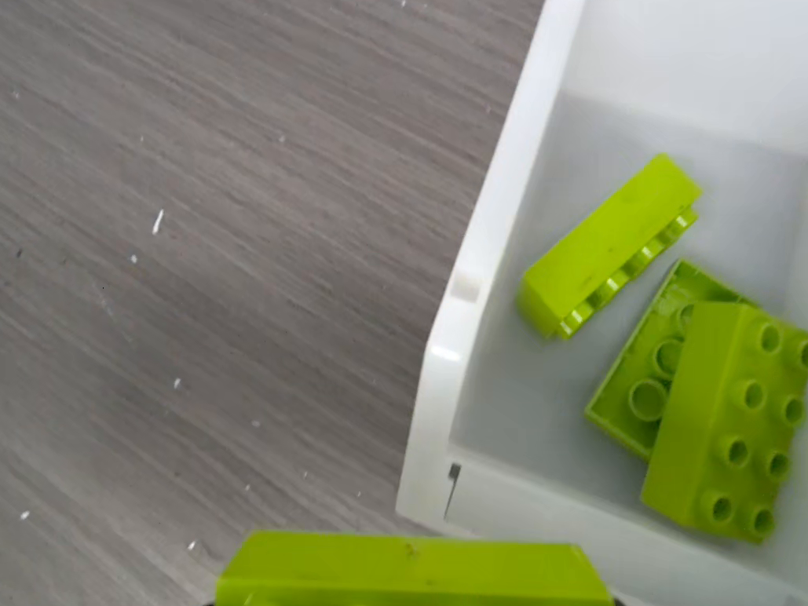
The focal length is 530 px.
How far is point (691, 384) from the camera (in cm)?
16.7
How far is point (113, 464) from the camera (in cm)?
20.6
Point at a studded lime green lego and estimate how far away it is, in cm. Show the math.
Position in the image: (733, 414)
Edges: (701, 530), (762, 311)
Size in the image = sqrt((762 - 701)**2 + (530 - 311)**2) = 227 px
Actual size ~ 6.3 cm
Depth = focal length * actual size / size in the image = 530 * 6.3 / 227 = 14.7 cm
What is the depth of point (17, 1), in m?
0.267
